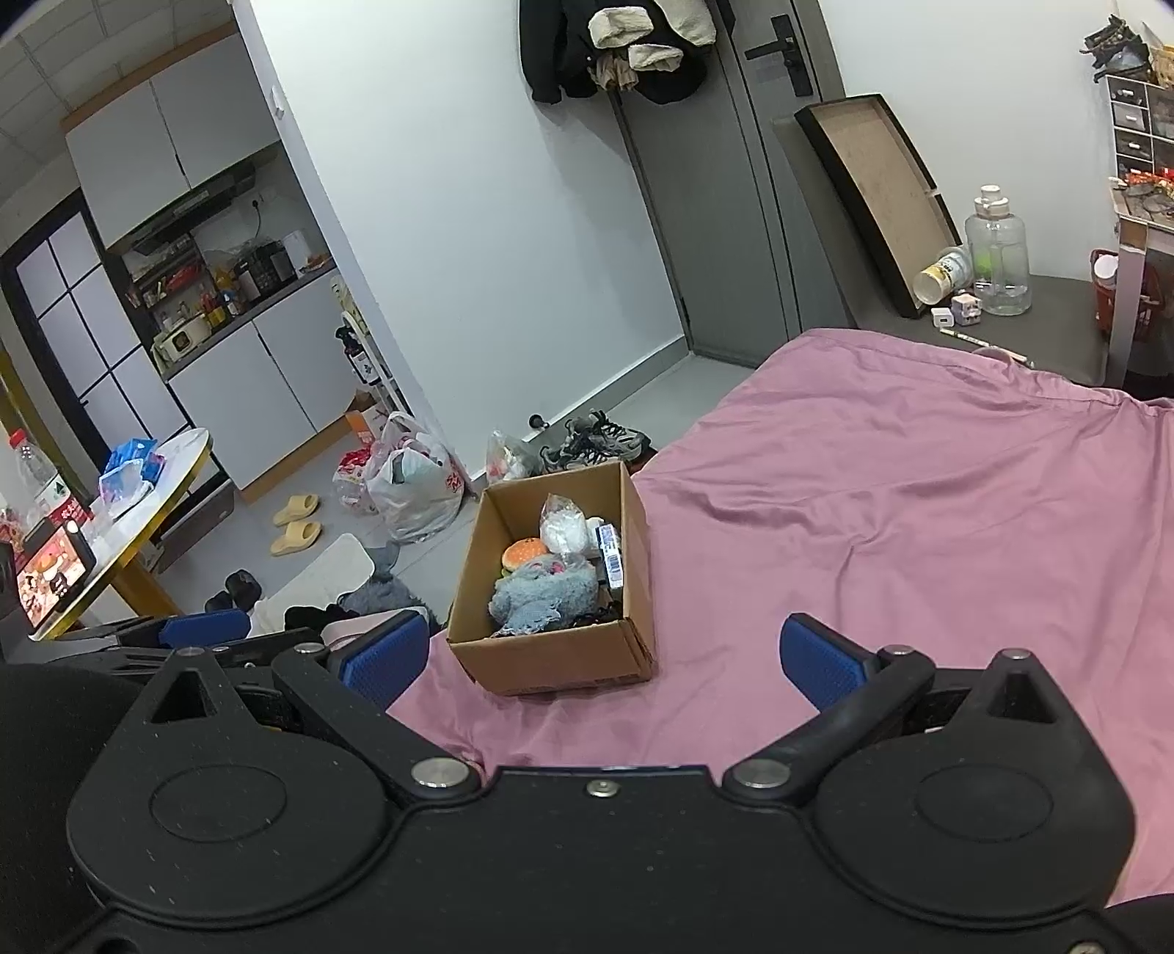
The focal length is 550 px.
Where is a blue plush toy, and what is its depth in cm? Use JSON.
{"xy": [548, 591], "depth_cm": 48.4}
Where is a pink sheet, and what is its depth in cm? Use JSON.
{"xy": [955, 505], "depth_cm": 46.7}
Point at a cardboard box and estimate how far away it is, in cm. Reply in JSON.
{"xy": [613, 654], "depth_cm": 42.5}
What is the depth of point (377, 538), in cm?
164.5
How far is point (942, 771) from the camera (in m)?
0.05
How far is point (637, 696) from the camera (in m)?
0.45
